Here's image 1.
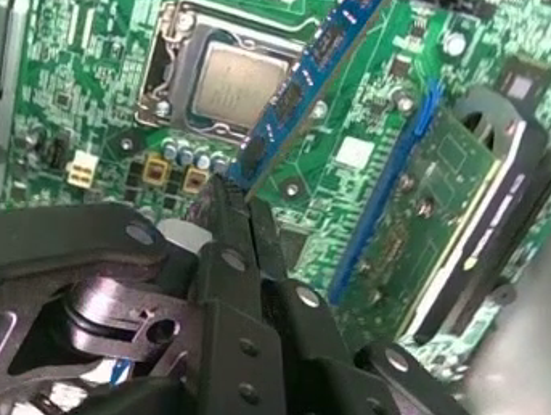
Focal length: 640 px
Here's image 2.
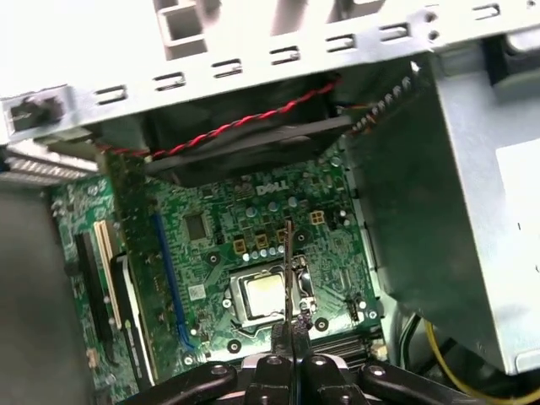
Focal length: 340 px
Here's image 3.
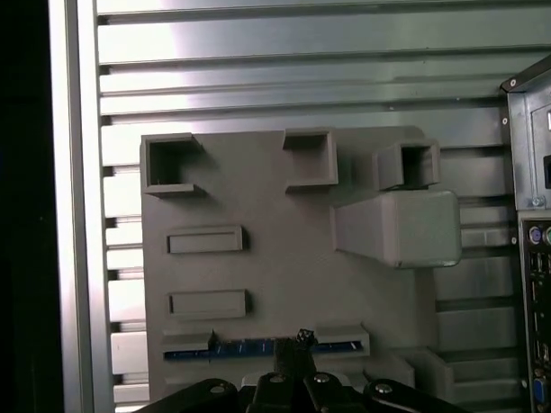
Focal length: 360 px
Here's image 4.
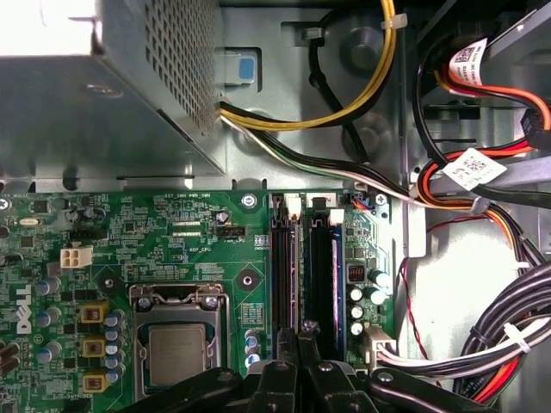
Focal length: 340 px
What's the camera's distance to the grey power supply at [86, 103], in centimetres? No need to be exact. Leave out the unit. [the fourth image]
7
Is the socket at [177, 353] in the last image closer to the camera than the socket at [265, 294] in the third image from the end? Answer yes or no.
yes
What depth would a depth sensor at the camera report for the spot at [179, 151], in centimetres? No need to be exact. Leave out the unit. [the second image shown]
14
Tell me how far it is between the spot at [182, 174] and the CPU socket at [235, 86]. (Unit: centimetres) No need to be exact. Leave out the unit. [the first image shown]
5
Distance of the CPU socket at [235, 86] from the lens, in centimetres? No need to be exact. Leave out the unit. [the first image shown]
26
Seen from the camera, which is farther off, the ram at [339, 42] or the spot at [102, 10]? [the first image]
spot at [102, 10]
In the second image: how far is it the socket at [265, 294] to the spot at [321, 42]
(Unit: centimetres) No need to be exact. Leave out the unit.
20
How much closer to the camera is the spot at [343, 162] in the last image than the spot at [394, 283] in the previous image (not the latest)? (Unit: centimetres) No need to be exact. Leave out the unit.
8
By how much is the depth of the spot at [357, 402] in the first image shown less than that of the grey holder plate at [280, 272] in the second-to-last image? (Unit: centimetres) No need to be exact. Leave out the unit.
17
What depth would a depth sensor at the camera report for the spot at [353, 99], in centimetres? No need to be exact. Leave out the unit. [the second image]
20
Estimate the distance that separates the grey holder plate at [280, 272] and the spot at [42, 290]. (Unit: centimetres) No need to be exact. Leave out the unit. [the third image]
104
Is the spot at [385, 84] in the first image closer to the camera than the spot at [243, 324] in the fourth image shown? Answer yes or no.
no
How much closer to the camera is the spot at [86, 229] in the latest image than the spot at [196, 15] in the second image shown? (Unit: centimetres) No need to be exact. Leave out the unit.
8
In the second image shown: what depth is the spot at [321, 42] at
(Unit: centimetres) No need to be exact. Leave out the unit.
12
